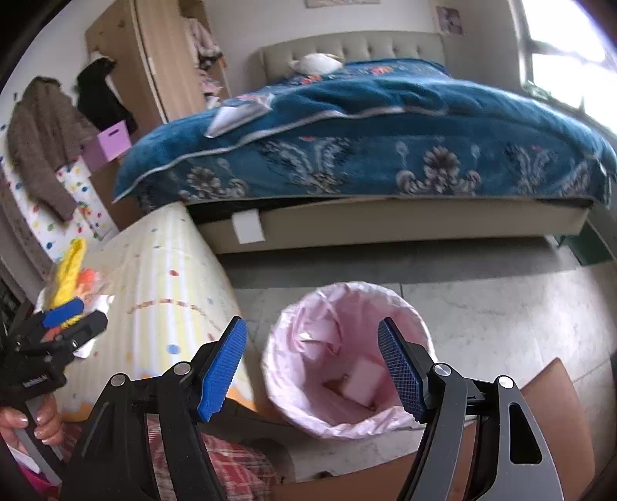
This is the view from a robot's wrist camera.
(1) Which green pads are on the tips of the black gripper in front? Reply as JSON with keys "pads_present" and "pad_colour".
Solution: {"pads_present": true, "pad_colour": "blue"}
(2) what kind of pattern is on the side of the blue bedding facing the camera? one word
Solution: floral
(3) ok so the spot at [317, 407] and the pink-lined trash bin at [347, 358], which one is further away from the camera in this shot
Solution: It's the pink-lined trash bin at [347, 358].
(4) What is the distance between the spot at [364, 382] and the bed at [366, 147], measured point to point, in cm?
Solution: Around 47.9 cm, point to point.
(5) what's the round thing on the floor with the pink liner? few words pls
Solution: a lined trash bin
